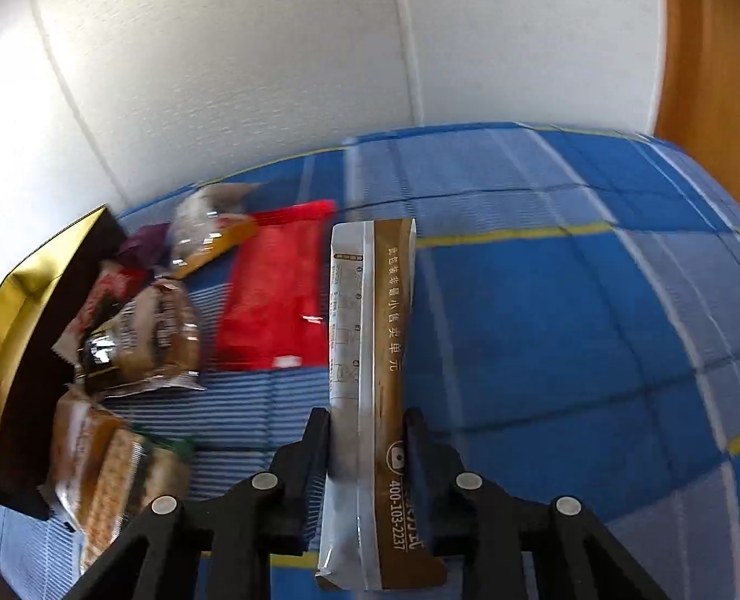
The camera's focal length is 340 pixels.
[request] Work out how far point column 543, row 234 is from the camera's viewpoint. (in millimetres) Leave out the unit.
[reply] 182
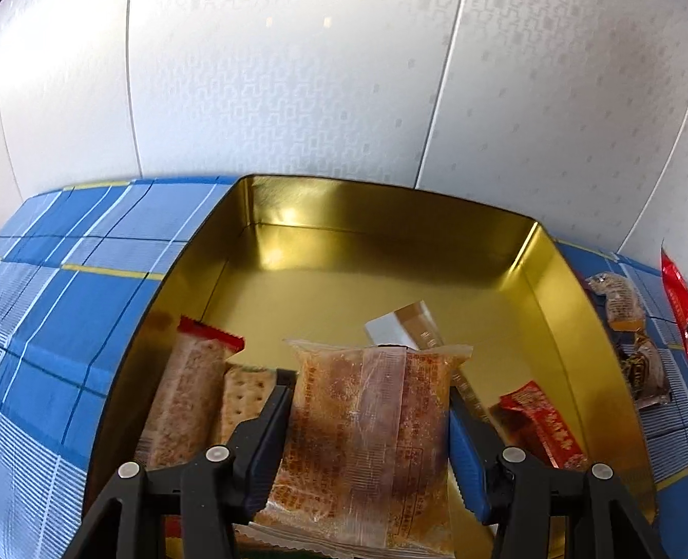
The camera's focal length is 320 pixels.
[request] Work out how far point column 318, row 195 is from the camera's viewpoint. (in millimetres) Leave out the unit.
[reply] 265
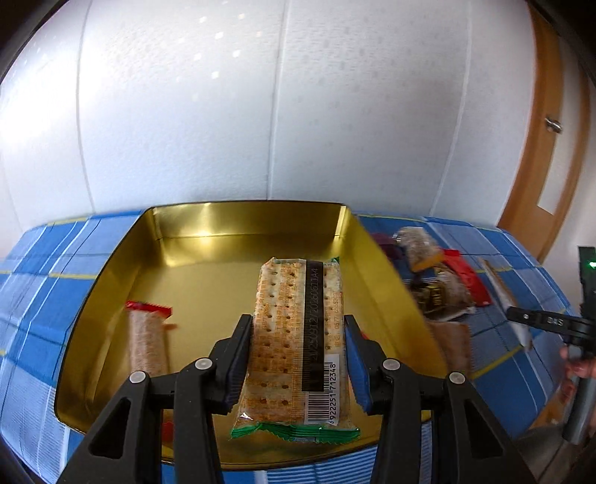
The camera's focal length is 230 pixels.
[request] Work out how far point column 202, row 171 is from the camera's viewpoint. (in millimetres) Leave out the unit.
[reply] 359
